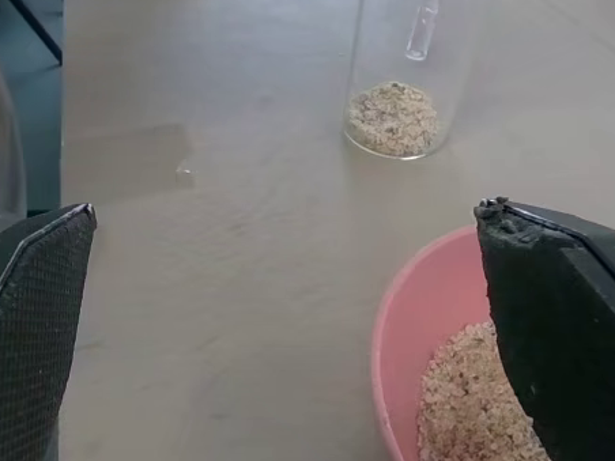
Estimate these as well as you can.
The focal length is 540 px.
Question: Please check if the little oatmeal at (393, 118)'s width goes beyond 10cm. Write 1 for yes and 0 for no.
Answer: 0

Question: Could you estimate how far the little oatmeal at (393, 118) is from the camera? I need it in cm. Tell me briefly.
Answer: Looks like 30.7cm.

